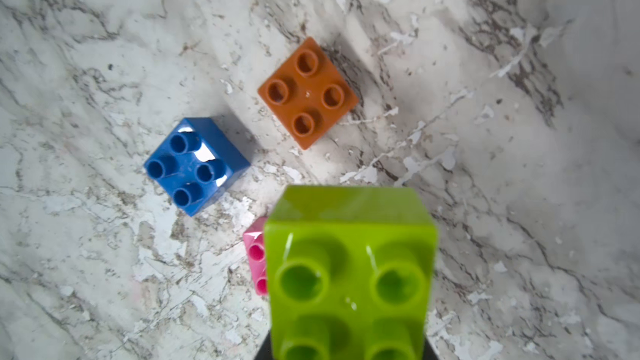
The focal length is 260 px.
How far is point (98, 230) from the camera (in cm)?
14.7
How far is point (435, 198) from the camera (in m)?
0.131
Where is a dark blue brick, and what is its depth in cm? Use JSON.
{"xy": [195, 165], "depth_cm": 11.6}
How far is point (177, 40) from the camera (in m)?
0.125
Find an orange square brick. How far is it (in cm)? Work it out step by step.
Location: (306, 92)
Endpoints: (277, 117), (337, 69)
Size in pixels = √((337 - 277)² + (117 - 69)²) = 77 px
Physical size ≈ 3.1 cm
Distance from the camera = focal length × physical size / size in pixels = 260 × 3.1 / 77 = 10.5 cm
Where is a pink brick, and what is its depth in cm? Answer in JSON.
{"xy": [253, 233], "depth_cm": 12.4}
